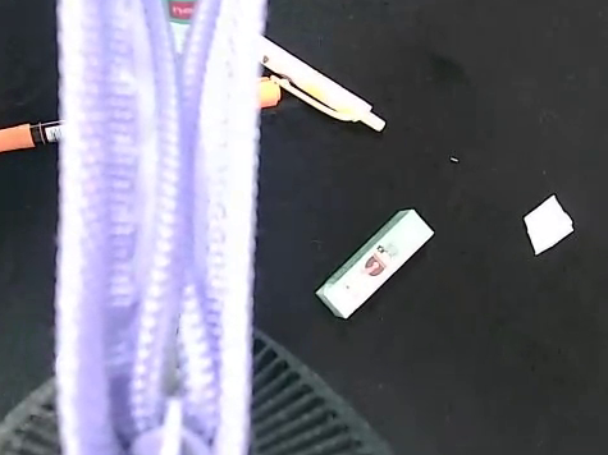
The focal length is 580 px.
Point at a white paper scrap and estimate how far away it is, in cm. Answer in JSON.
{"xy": [549, 225], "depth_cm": 29.7}
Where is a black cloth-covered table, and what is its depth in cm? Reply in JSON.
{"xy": [512, 60], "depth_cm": 29.6}
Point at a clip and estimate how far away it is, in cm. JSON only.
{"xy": [327, 97], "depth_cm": 27.9}
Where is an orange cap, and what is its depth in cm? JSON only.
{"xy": [27, 137], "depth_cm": 27.2}
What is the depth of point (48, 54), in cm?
27.3
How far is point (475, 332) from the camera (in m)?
0.293
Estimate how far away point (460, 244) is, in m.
0.292
